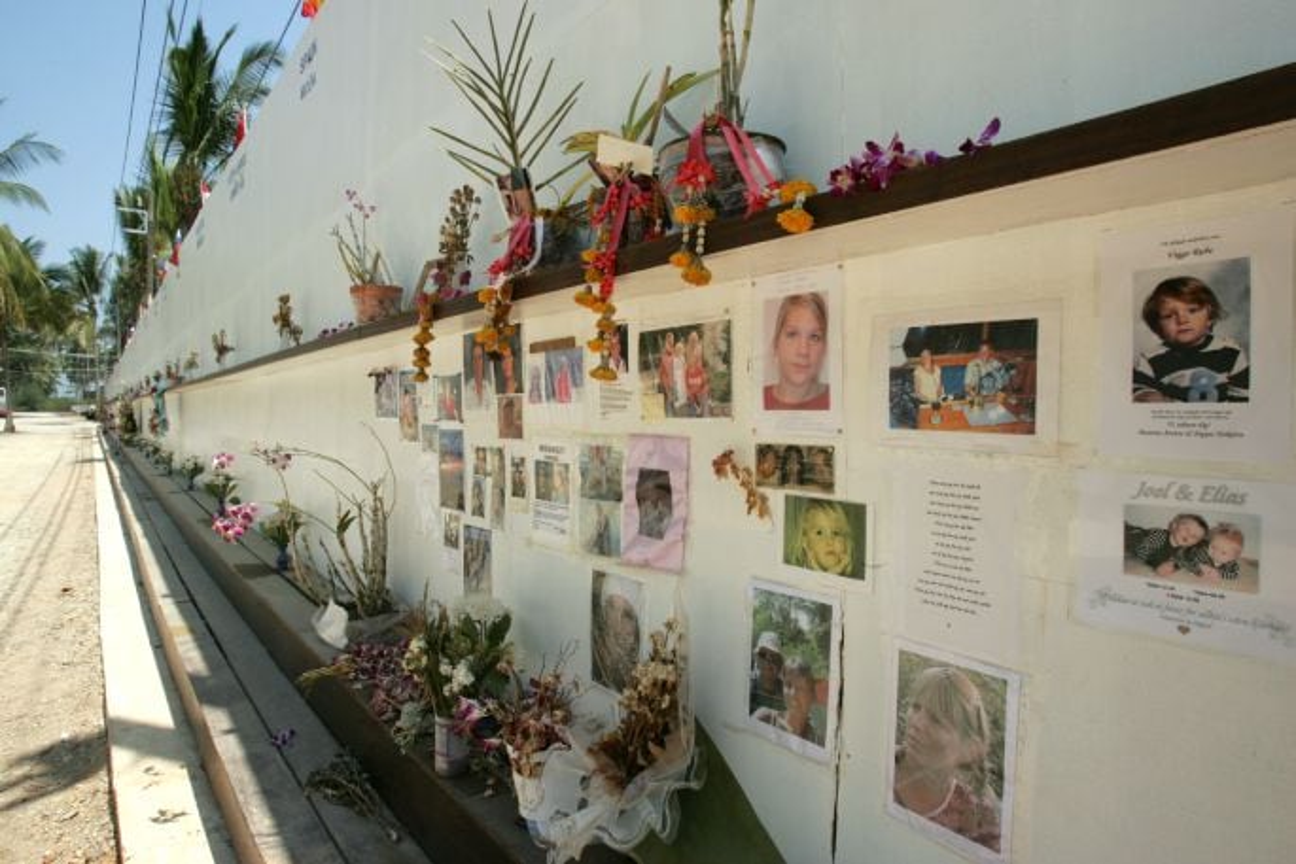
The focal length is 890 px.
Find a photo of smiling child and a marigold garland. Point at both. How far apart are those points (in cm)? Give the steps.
Photo of smiling child: pixel (1194, 337), depth ≈ 110.8 cm
Marigold garland: pixel (606, 259), depth ≈ 163.7 cm
Difference across the image ≈ 78.5 cm
Depth difference = 163.7 - 110.8 = 52.9 cm
Distance = √(difference across the image² + depth difference²) = √(78.5² + 52.9²) = 94.7 cm
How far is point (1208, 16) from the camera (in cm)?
109.4
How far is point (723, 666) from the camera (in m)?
1.74
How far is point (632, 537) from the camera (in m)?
1.94
